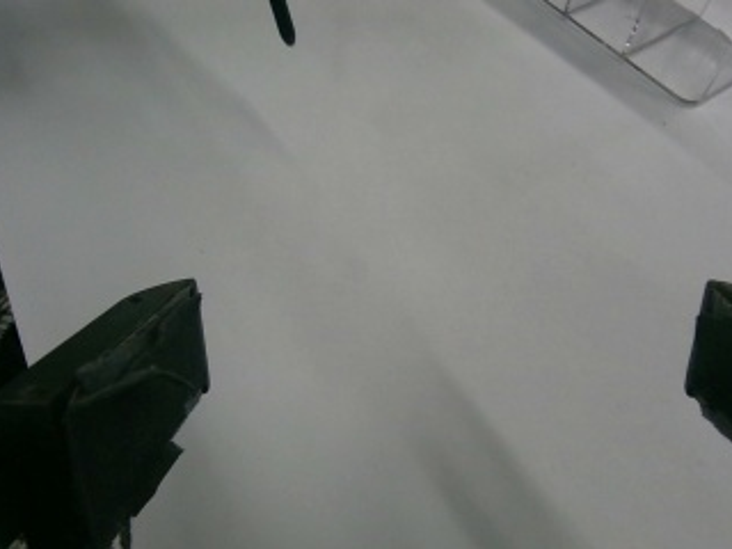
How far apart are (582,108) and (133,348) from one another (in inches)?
8.79

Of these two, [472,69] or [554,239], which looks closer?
[554,239]

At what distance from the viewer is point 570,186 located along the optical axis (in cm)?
20.5

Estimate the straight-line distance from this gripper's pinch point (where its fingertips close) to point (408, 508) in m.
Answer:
0.076

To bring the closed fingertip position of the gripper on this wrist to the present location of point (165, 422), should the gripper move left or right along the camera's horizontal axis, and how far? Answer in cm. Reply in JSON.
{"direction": "left", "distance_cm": 4.6}

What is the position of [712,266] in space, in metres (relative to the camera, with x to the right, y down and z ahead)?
(0.134, -0.003, 0.183)

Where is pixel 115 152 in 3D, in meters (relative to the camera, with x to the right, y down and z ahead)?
(-0.112, -0.055, 0.229)

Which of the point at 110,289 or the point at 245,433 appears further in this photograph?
the point at 110,289

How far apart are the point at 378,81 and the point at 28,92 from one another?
0.171 metres

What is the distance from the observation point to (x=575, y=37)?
0.823 feet

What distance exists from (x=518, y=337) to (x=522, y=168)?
0.079 metres

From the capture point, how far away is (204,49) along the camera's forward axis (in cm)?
26.1

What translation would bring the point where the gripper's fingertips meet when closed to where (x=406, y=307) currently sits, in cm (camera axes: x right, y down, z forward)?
(-0.1, 0.6, 7.1)

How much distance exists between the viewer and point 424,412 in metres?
0.164

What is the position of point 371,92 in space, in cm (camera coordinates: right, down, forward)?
(0.3, -8.7, 23.9)

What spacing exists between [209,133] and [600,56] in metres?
0.196

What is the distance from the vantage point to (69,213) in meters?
0.214

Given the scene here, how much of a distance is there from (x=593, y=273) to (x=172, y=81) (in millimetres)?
215

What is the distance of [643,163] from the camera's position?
0.685ft

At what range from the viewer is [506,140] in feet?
0.720

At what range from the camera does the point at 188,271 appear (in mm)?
197

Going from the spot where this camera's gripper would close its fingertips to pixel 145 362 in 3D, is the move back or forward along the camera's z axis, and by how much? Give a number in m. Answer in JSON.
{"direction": "back", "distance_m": 0.038}

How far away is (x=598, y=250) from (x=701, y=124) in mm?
91

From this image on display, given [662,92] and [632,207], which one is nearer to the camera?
[632,207]

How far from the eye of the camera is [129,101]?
0.245 m

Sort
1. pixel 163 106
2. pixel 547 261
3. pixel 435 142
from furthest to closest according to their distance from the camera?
pixel 163 106 > pixel 435 142 > pixel 547 261

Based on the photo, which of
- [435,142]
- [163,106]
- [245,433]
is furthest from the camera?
[163,106]
